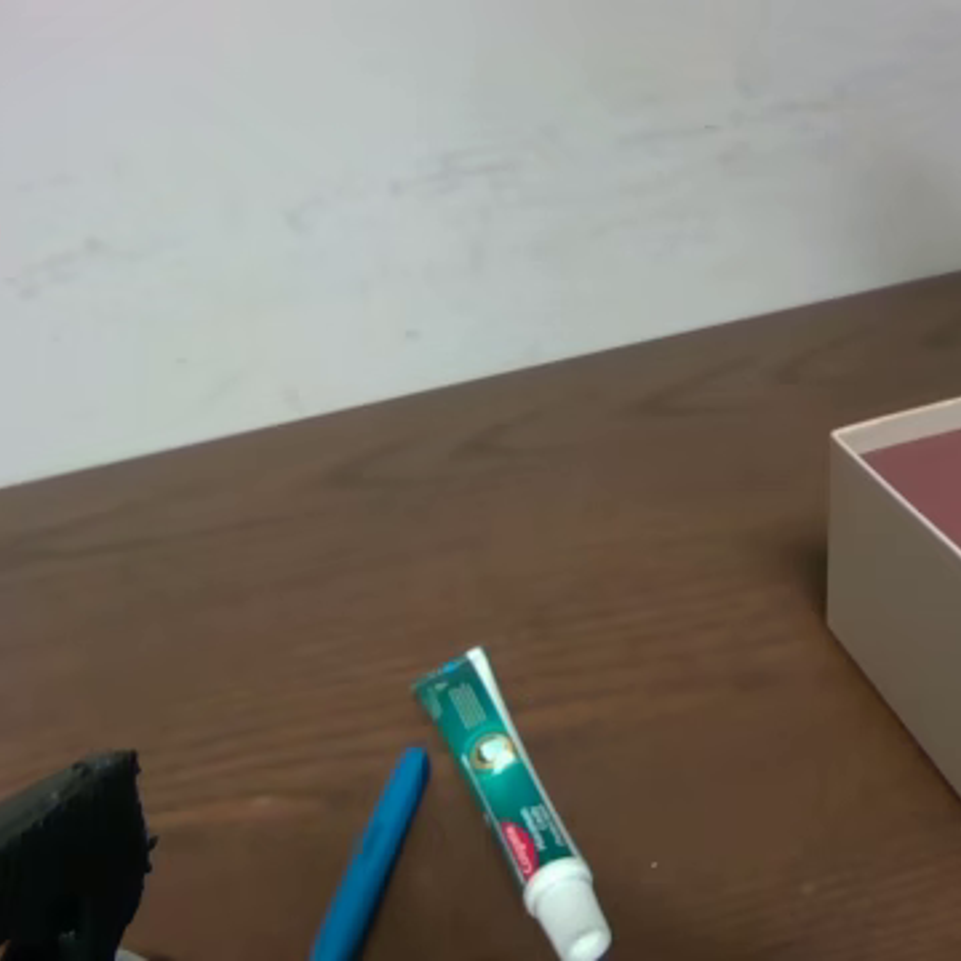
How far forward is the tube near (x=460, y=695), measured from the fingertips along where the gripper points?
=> Around 0.192 meters.
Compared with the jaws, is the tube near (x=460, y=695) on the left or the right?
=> Left.
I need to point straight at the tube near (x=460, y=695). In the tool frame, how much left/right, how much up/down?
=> Left: 0.030 meters; down: 0.148 meters.
